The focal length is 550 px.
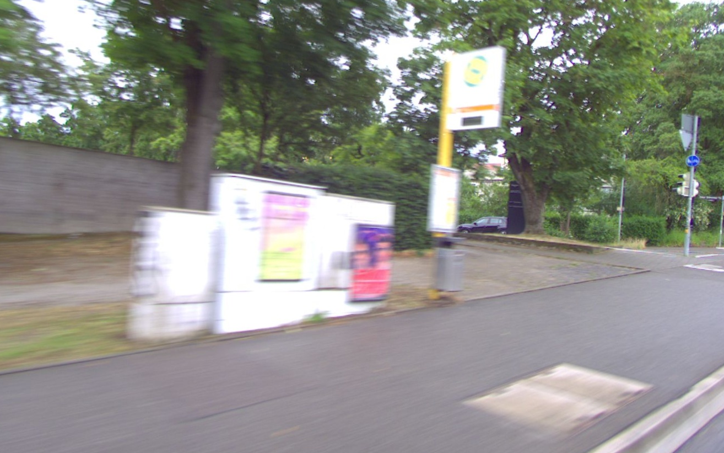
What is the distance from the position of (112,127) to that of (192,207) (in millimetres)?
21046

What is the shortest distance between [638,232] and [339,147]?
2232 cm

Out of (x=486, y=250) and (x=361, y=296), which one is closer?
(x=361, y=296)

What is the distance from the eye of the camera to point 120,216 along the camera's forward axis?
11421mm

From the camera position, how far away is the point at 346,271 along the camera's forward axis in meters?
6.33

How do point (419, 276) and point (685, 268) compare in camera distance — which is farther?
point (685, 268)

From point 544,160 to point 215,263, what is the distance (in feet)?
64.0

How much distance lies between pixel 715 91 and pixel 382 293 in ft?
129

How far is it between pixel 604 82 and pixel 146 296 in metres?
17.2

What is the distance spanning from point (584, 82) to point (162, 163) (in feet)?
44.4

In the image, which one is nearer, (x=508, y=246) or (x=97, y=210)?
(x=97, y=210)

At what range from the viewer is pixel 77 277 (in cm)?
747

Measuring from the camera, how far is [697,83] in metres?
43.5

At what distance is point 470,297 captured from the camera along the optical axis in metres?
8.05

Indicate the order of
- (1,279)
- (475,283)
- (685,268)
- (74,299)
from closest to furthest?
(74,299) < (1,279) < (475,283) < (685,268)

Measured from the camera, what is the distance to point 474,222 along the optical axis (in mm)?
36666

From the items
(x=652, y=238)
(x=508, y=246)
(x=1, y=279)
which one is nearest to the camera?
(x=1, y=279)

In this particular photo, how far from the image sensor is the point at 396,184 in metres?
12.9

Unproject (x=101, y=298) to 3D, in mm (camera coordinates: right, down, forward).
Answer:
(-3161, 838, 6431)

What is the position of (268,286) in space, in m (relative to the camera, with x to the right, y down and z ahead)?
(-0.97, 0.60, 5.59)

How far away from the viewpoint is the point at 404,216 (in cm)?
1318

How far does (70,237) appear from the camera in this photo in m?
10.2

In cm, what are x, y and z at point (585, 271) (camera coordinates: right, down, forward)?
(476, 93, 1214)
